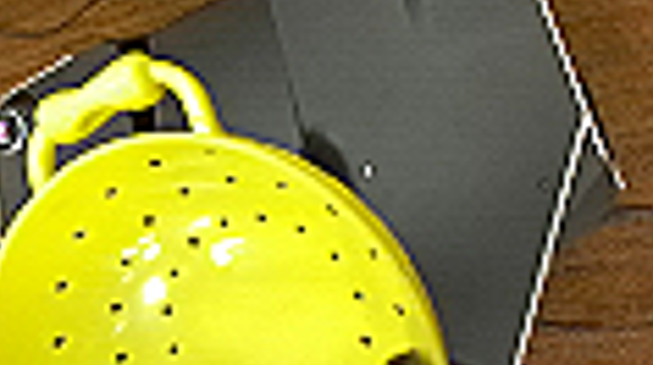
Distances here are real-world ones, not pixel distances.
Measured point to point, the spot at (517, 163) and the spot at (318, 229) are 26.3 cm apart.
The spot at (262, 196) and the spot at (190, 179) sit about 2.2 cm from each other.
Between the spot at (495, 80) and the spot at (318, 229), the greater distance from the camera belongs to the spot at (495, 80).
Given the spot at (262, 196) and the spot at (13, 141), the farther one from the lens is the spot at (13, 141).
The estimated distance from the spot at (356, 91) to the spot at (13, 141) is 45.0 cm.
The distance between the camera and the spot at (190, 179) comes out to 15.0 cm.
